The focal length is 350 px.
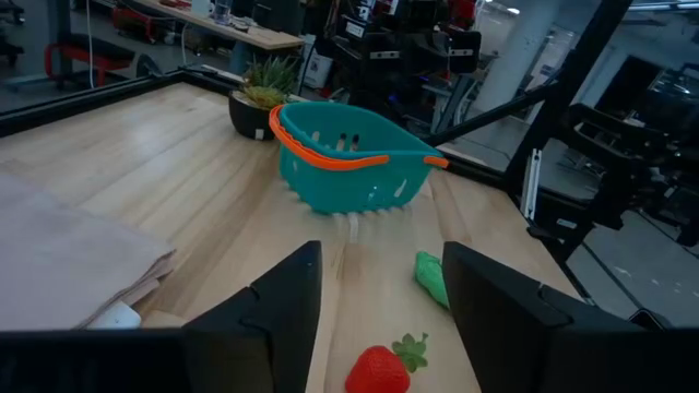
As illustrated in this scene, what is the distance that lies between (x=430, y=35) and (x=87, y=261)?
0.506 metres

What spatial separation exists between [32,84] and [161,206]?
9.281 ft

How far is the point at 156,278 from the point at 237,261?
74 mm

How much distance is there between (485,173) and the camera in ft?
2.590

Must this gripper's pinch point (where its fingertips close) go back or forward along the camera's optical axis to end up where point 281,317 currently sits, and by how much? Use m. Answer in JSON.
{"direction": "back", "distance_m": 0.045}

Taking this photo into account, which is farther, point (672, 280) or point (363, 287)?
point (672, 280)

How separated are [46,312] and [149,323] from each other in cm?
5.8

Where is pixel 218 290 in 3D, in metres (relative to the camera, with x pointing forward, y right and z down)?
(0.293, -0.111, 0.076)

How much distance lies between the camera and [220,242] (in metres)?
0.343

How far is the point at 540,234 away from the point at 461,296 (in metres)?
0.598

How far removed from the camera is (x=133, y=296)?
24.7 centimetres

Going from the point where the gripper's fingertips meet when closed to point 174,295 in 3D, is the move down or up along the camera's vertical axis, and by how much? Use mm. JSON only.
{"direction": "down", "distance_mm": 55}

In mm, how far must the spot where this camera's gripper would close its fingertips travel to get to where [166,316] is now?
218

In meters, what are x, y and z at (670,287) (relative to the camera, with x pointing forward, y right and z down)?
(2.570, 2.336, 0.645)

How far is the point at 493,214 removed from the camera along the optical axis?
634 mm

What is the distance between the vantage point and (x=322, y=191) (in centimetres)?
42.1

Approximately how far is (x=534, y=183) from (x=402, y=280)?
462 mm

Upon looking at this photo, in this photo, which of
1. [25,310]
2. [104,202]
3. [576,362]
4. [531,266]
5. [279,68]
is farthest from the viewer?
[279,68]

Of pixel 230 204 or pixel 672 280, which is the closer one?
pixel 230 204

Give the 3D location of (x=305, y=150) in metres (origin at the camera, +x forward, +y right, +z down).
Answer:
(0.395, -0.052, -0.056)

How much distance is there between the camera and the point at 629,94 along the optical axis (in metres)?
3.620

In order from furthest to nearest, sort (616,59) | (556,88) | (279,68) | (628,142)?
(616,59) → (628,142) → (556,88) → (279,68)

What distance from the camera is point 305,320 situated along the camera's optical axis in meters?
0.081

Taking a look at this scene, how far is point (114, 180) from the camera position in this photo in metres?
0.371

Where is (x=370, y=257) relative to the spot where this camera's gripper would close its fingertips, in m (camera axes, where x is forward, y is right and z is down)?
(0.292, 0.011, 0.046)

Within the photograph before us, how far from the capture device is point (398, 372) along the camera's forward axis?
0.801 feet
